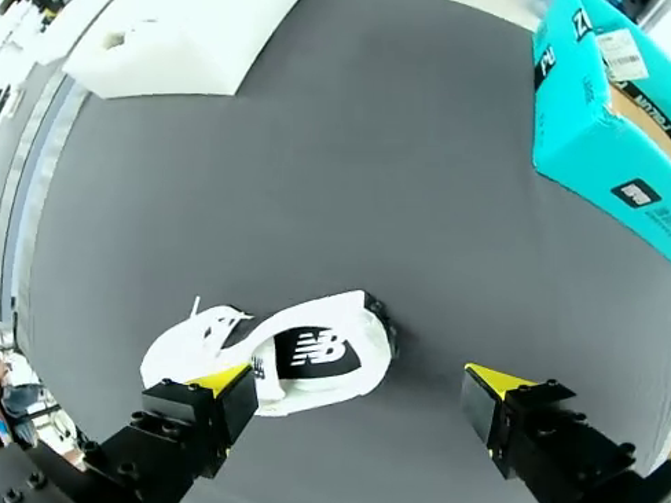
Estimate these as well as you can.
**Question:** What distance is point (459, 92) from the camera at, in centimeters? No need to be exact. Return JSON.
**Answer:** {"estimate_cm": 30}

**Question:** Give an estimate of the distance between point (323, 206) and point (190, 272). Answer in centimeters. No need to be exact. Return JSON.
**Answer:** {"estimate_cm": 18}

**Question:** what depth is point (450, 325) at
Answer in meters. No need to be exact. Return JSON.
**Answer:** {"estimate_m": 0.28}

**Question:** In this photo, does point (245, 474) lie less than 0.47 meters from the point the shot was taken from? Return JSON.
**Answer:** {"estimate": true}

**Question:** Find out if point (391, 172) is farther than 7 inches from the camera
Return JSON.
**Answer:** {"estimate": true}

